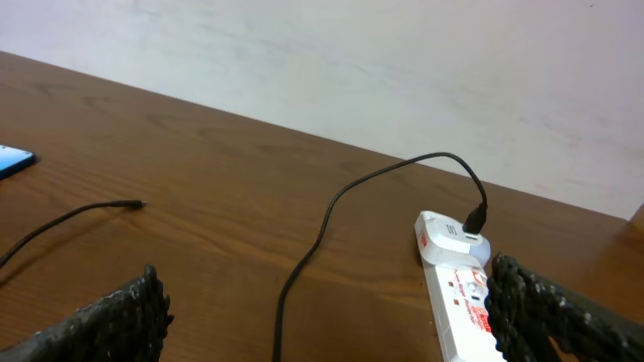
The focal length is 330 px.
Operator: Fingertips to the phone: how far?
Robot: approx. 0.429 meters
